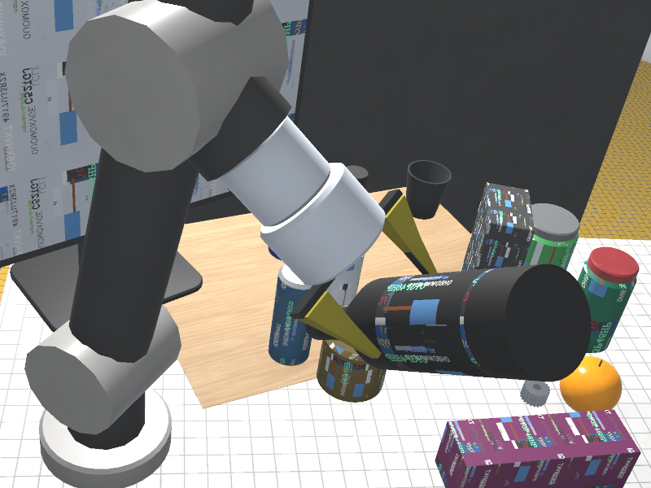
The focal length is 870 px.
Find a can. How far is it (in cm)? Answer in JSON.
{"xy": [285, 328], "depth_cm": 107.3}
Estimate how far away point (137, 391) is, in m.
0.875
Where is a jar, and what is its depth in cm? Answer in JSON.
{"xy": [607, 291], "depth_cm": 114.4}
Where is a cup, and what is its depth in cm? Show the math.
Location: (425, 192)
Edges: (426, 219), (429, 161)
Size in pixels = sqrt((429 - 426)^2 + (219 - 161)^2) = 58 px
True size: about 9.6 cm
Distance from the camera = focal length * true size / size in pixels = 870 * 9.6 / 58 = 144.0 cm
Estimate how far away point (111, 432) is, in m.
0.912
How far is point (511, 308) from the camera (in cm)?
54.9
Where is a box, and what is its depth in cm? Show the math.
Location: (538, 451)
Edges: (439, 448), (638, 448)
Size in pixels = 638 - 439 = 199 px
True size: about 22.3 cm
Distance from the camera = focal length * true size / size in pixels = 870 * 22.3 / 199 = 97.5 cm
